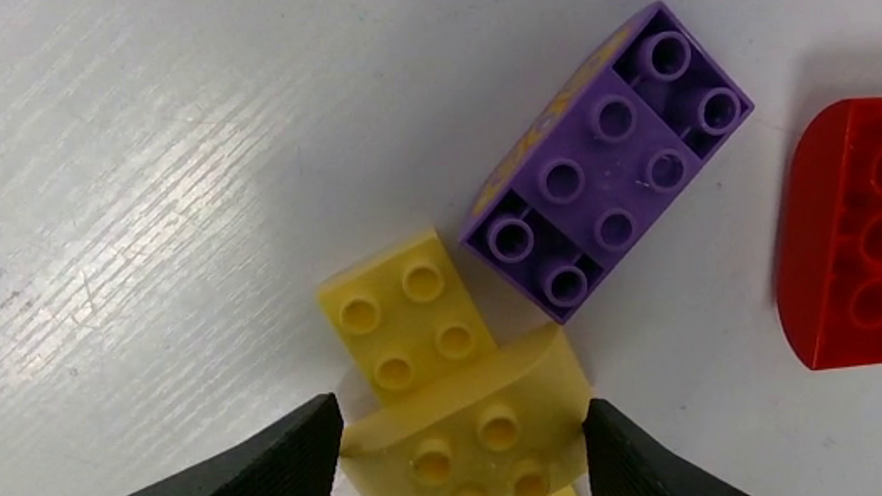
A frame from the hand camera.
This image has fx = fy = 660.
Question: If I tell someone standing where the camera is to look right of the purple lego seen at <649, 108> to find the yellow lego seen at <408, 322>, is that correct advice?
A: no
B: yes
Answer: A

Question: To stop the purple lego seen at <649, 108> from being pushed sideways into the red lego seen at <877, 168>, which side of the purple lego seen at <649, 108> should a stopper go on, right or left, as the camera sees it?
A: left
B: right
Answer: B

Question: After turning the picture upside down, would the purple lego seen at <649, 108> end up nearer the bottom edge than the yellow lego seen at <408, 322>?
A: no
B: yes
Answer: B

Question: Which direction, left or right, should a viewer glance to move from the yellow lego seen at <408, 322> over to the red lego seen at <877, 168> in this picture?
A: left
B: right
Answer: B

